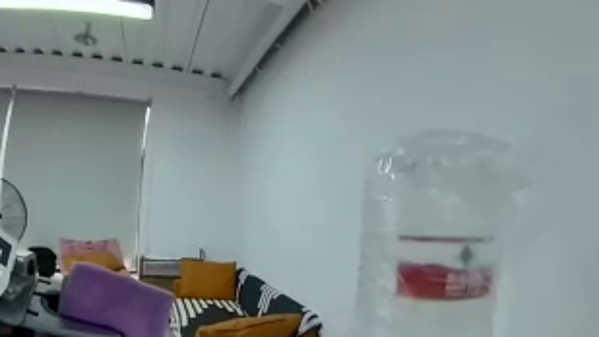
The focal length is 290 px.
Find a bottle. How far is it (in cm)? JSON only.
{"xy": [439, 194], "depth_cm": 42.8}
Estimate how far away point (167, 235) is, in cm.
300.9
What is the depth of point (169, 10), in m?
2.06
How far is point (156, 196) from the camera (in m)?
3.02
